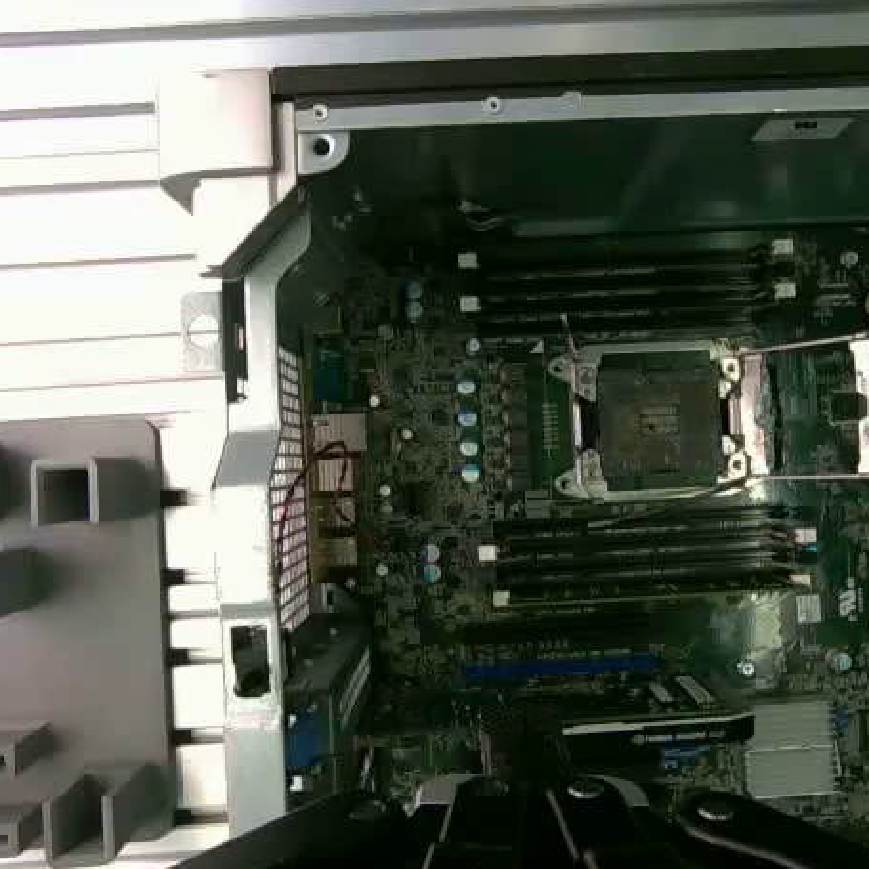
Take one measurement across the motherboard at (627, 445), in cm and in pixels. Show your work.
True size: about 25.5 cm
Edges: (618, 249), (643, 783)
Size in pixels = sqrt((643 - 618)^2 + (783 - 249)^2) = 535 px
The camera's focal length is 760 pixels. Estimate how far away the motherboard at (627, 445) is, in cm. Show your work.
Depth = focal length * true size / size in pixels = 760 * 25.5 / 535 = 36.2 cm
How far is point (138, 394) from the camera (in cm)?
38.0
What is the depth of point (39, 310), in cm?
38.1
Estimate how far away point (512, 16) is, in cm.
38.9
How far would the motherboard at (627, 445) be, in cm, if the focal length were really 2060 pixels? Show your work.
Depth = focal length * true size / size in pixels = 2060 * 25.5 / 535 = 98.2 cm
